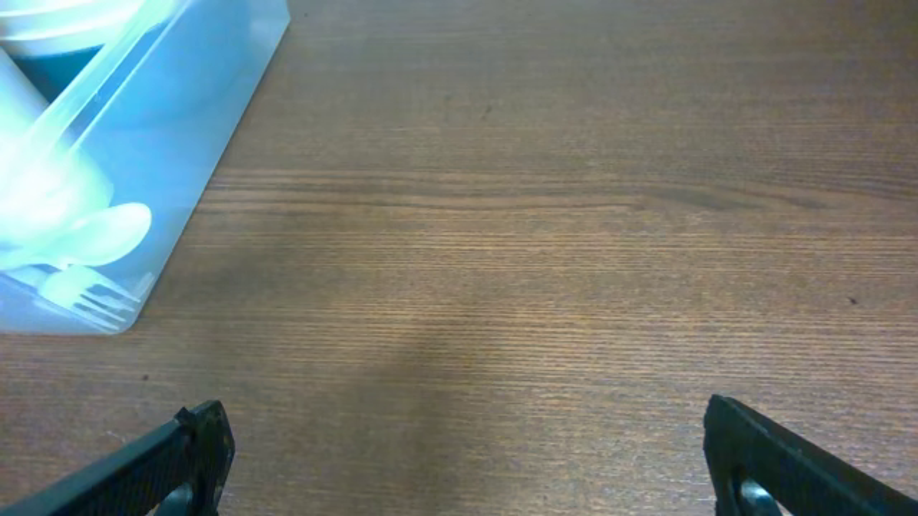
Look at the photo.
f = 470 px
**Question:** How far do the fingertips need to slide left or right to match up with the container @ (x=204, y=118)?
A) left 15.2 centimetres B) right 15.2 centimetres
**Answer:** A)

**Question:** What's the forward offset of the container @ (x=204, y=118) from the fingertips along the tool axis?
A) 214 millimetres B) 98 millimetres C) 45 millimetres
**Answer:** A)

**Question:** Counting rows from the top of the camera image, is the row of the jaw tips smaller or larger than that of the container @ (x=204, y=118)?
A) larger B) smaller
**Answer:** A)

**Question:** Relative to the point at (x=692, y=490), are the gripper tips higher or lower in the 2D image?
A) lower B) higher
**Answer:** B)

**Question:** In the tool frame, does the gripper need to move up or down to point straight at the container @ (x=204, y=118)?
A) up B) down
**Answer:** A)

